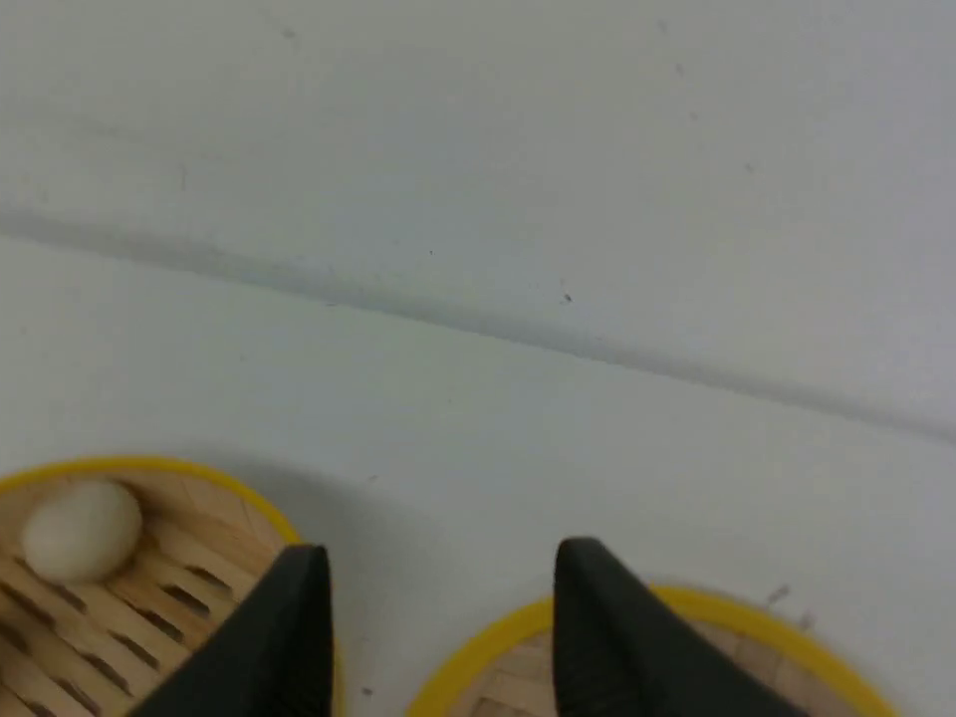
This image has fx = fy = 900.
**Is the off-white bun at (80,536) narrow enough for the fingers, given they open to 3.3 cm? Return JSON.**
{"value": false}

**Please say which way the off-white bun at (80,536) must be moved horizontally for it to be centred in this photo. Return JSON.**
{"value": "right"}

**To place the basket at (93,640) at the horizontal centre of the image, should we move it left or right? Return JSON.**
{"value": "right"}

